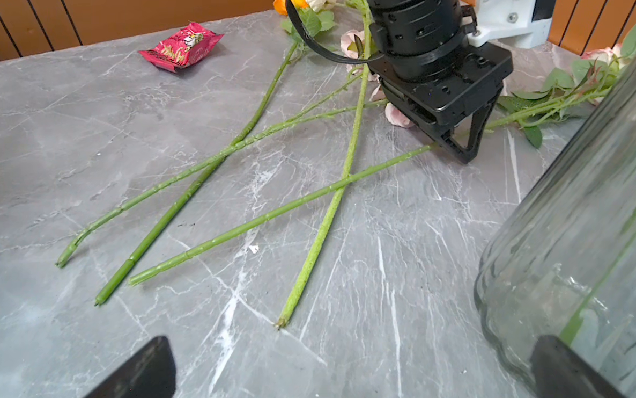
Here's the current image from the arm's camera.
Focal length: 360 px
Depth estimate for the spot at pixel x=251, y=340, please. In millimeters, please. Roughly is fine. 232
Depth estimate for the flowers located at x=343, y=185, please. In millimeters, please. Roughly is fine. 292
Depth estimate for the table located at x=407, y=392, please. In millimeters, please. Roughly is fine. 210
